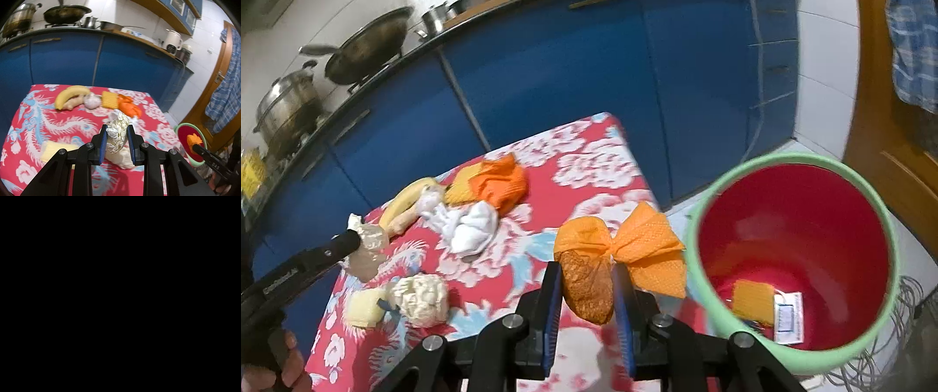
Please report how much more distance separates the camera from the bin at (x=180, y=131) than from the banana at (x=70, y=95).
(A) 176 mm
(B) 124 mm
B
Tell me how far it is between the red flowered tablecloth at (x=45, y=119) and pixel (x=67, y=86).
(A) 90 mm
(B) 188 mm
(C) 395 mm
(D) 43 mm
B
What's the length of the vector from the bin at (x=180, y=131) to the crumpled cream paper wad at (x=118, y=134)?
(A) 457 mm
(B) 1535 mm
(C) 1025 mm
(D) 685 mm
A
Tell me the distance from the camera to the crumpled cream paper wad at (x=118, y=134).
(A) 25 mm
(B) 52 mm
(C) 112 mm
C
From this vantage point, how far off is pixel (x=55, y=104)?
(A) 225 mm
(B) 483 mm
A
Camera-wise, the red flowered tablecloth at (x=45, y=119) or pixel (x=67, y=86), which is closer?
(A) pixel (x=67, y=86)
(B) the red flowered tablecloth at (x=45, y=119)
B
